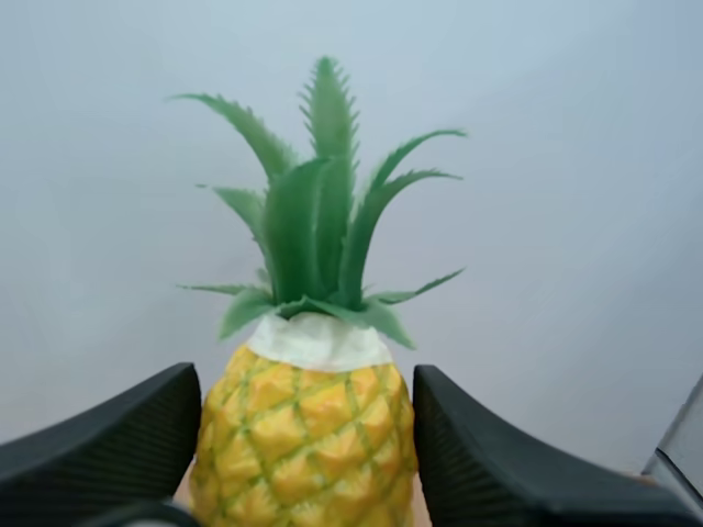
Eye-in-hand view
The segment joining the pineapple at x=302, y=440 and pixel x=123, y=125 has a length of 31.4cm.
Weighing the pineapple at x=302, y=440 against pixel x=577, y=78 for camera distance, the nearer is the pineapple at x=302, y=440.
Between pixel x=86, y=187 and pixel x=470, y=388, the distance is 40.5cm.
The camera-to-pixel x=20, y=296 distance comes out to 39.0cm.
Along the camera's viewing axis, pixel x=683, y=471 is 48.5cm out.
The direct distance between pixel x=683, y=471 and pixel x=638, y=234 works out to 31.8cm.
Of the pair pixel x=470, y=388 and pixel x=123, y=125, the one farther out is pixel x=470, y=388.
